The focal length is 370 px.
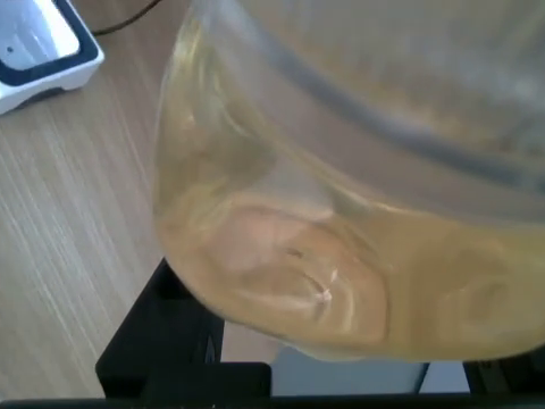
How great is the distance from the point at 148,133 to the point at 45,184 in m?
0.13

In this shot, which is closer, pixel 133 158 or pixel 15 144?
pixel 15 144

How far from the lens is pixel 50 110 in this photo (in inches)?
15.14

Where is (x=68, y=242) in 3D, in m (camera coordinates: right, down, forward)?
(-0.199, 0.037, 0.376)

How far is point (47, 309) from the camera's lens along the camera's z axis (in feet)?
1.16

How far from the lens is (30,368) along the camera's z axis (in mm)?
338

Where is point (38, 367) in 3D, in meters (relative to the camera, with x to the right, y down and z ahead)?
(-0.208, 0.145, 0.342)

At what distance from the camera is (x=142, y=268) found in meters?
0.42

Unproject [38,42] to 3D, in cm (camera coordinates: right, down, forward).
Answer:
(-20.2, -14.0, 33.1)

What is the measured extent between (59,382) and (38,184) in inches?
7.27

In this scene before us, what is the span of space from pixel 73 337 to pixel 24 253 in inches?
3.58

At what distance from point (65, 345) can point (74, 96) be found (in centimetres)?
25.2

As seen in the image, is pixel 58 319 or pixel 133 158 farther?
pixel 133 158

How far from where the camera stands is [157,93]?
1.565ft

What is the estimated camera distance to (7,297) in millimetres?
335

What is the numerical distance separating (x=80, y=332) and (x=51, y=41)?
270 mm

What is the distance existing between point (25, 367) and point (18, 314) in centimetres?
4.6

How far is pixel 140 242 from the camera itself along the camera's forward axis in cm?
42.7

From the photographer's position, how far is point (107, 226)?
0.40m

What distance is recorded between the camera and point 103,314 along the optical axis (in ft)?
1.27
